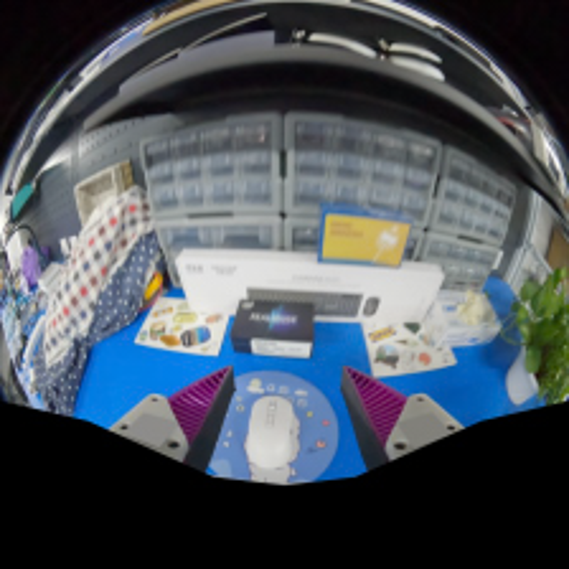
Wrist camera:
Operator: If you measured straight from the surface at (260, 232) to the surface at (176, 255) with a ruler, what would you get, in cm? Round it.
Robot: About 21 cm.
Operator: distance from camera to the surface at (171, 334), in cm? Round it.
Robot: Somewhere near 42 cm.
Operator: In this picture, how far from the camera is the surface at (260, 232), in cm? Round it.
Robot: Around 41 cm.
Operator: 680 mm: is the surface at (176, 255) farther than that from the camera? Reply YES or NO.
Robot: NO
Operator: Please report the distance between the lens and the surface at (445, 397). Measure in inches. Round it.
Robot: Somewhere near 11 in.
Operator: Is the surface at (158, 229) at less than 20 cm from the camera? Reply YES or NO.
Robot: NO
